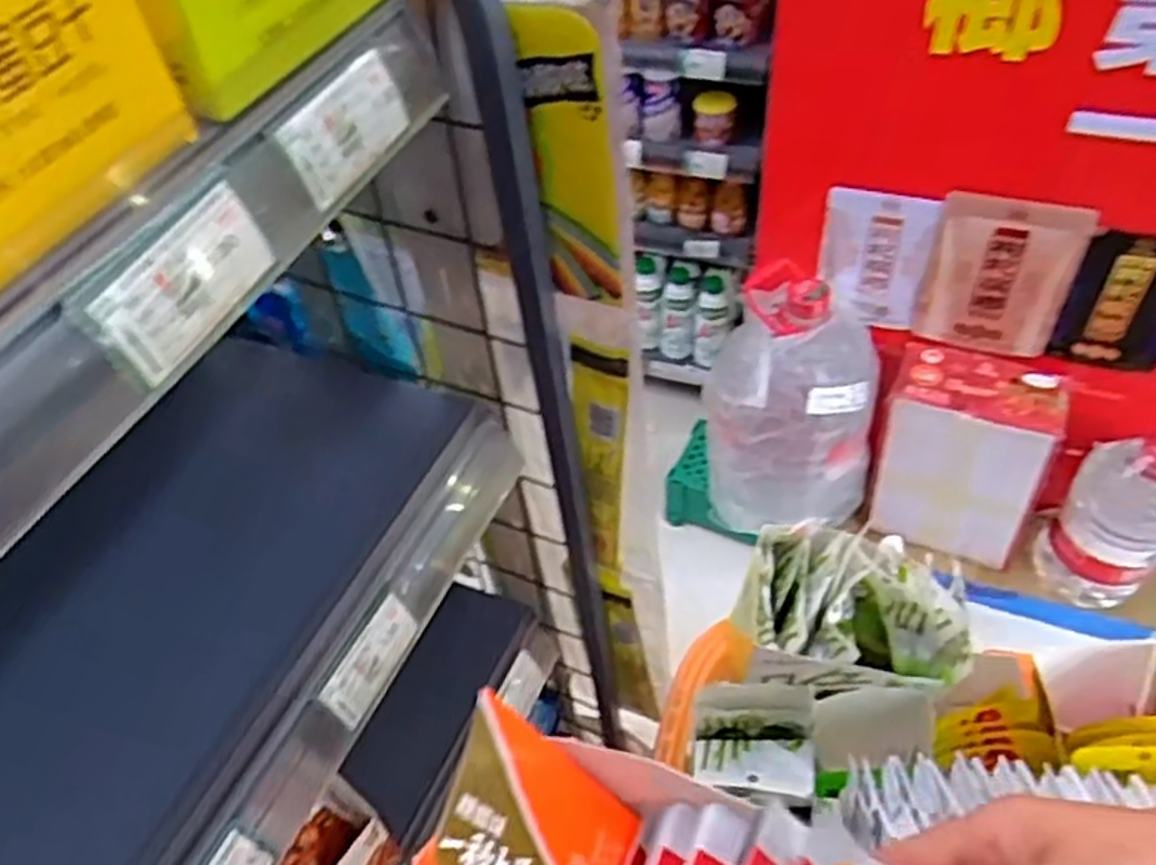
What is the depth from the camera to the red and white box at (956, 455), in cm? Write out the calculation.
Edges: (993, 355), (930, 550)
Actual size parallel to the image plane ~ 32.2 cm
Size in the image = sqrt((993 - 930)**2 + (550 - 355)**2) = 205 px
Focal length ~ 900 px
Depth = focal length * actual size / size in the image = 900 * 32.2 / 205 = 141.4 cm
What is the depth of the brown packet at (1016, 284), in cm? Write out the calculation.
Edges: (1026, 200), (988, 353)
Actual size parallel to the image plane ~ 21.8 cm
Size in the image = sqrt((1026 - 988)**2 + (353 - 200)**2) = 158 px
Depth = focal length * actual size / size in the image = 900 * 21.8 / 158 = 124.2 cm
